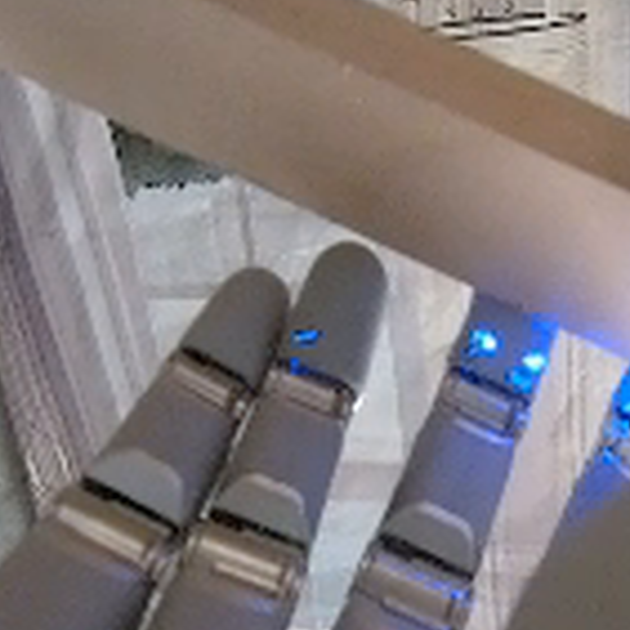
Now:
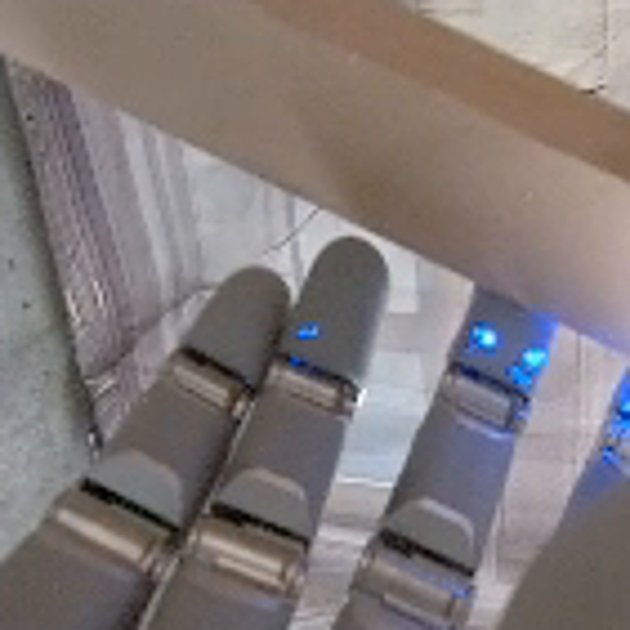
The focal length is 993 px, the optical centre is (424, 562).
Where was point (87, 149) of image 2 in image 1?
[45, 314]
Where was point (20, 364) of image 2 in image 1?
out of view
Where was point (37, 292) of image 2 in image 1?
out of view
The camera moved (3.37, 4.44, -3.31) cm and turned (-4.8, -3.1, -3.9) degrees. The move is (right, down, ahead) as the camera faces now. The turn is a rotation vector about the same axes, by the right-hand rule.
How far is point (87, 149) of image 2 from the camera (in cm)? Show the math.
In image 1: (45, 314)
Lens distortion: small, but non-square pixels can throw off triangulation
Depth ≈ 71.6 cm
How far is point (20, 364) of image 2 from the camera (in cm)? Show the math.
In image 1: out of view, so can't triangulate
Depth ≈ 82.2 cm
